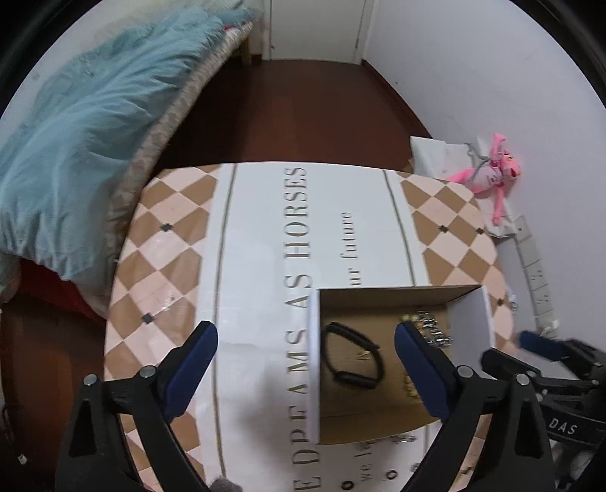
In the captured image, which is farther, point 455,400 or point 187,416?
point 187,416

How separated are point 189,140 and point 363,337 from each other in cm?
120.5

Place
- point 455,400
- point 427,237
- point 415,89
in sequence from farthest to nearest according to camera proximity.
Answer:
point 415,89
point 427,237
point 455,400

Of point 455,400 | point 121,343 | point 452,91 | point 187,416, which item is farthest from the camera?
point 452,91

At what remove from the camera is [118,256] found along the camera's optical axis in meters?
0.293

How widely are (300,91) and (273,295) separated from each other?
1.517 metres

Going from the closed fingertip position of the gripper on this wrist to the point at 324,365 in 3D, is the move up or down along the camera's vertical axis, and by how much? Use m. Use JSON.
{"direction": "down", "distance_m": 0.071}

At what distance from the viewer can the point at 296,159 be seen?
95.3 centimetres

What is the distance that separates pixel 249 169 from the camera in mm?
312

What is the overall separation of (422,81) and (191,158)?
1.339 metres

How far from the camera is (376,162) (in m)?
0.993

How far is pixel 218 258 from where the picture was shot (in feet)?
0.827

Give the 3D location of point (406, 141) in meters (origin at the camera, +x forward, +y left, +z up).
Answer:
(1.105, -0.575, 0.655)

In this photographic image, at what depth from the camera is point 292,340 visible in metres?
0.221

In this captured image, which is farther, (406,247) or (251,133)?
(251,133)

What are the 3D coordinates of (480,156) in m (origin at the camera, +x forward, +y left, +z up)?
(0.632, -0.664, 0.382)

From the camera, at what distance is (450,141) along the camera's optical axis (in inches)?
34.12

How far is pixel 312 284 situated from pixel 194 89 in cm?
67.2

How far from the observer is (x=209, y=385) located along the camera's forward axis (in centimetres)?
19.3

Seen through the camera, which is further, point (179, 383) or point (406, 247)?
point (406, 247)

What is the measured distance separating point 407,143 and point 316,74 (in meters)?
1.001

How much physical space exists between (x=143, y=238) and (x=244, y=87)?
153.2 centimetres

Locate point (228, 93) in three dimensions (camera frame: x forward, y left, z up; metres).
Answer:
(1.208, 0.510, 1.092)

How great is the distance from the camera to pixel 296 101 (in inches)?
46.62

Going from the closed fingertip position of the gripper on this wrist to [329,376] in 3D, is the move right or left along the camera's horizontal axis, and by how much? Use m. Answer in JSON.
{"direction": "right", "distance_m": 0.024}

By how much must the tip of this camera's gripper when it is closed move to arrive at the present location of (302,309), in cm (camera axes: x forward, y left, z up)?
(10.5, 0.3, -1.8)

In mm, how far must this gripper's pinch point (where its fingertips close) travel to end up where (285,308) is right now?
108
